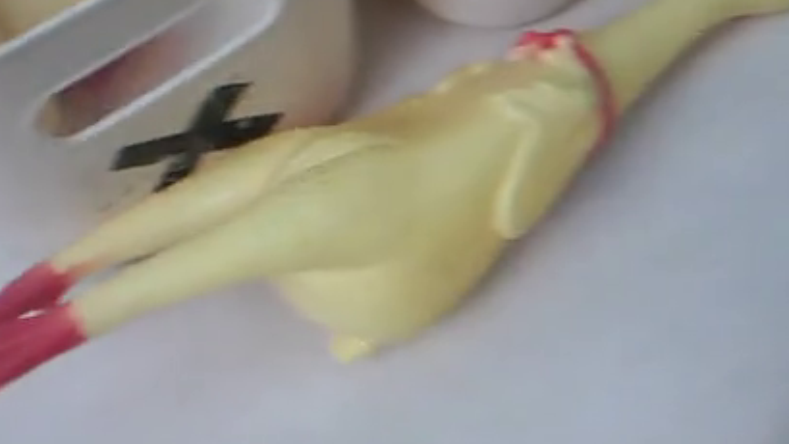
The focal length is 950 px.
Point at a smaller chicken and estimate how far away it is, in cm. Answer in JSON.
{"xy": [377, 217], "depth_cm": 28.4}
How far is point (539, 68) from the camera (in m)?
0.319
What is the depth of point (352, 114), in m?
0.391
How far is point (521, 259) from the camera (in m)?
0.369
